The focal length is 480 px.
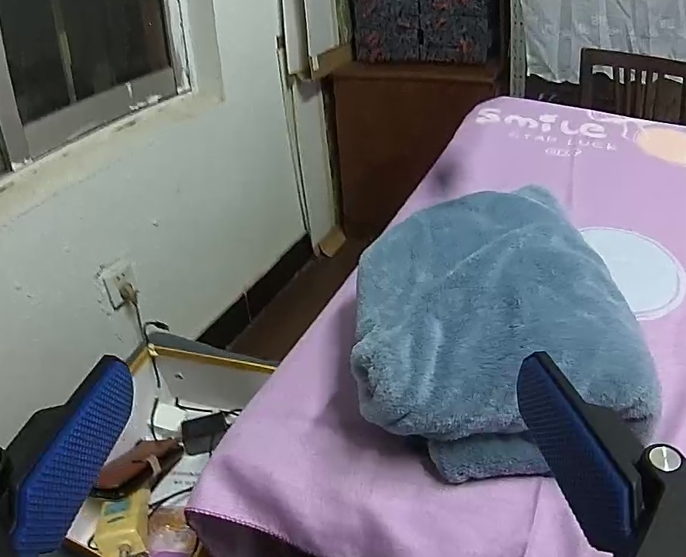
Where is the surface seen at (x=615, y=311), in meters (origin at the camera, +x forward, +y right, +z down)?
(0.275, 0.176, 0.025)

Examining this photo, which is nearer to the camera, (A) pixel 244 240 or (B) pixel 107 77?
(B) pixel 107 77

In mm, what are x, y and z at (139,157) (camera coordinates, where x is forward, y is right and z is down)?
(1034, -482, -278)

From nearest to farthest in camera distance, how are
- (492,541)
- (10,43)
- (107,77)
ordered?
(492,541), (10,43), (107,77)

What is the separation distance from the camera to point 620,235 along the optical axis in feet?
1.596

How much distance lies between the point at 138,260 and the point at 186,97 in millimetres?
481

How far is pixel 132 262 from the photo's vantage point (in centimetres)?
108.7

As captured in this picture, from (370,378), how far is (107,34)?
3.708 ft

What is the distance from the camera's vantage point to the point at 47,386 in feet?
3.023

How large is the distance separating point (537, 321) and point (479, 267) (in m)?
0.064

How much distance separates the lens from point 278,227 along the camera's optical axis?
162.6cm

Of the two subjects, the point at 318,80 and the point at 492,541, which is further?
the point at 318,80

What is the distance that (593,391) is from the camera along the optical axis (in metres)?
0.238

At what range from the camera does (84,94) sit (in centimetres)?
96.7

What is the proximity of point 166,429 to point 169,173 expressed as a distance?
690mm

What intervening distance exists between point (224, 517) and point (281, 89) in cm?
140.3

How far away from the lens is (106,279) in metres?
1.025

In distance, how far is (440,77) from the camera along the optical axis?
1433 millimetres

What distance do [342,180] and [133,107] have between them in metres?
0.916

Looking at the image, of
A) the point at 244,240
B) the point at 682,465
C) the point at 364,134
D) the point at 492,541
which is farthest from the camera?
the point at 364,134

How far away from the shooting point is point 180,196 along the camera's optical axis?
1.185 m

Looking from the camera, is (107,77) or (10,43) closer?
(10,43)

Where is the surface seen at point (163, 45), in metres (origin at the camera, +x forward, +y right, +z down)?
(1.128, -0.492, -0.627)
